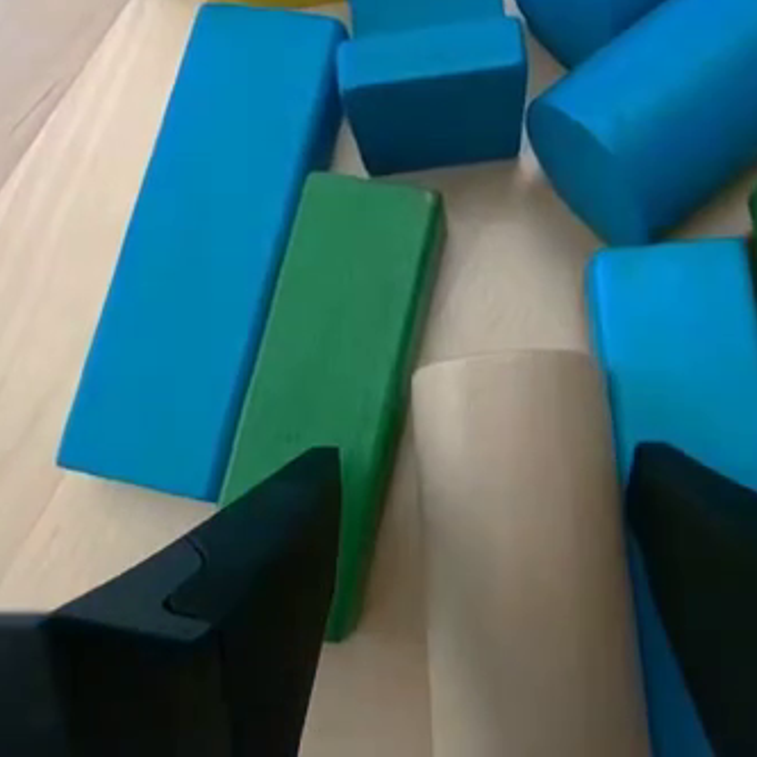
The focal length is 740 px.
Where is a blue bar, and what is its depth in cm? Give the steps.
Position in the image: (248, 123)
Edges: (136, 482), (287, 12)
Apparent size = √((287 - 136)² + (482 - 12)²) = 494 px
True size ≈ 7.9 cm
Distance = focal length · true size / apparent size = 740 · 7.9 / 494 = 11.8 cm
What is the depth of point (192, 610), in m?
0.060
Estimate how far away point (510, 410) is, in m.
0.091
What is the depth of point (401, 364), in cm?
10.9
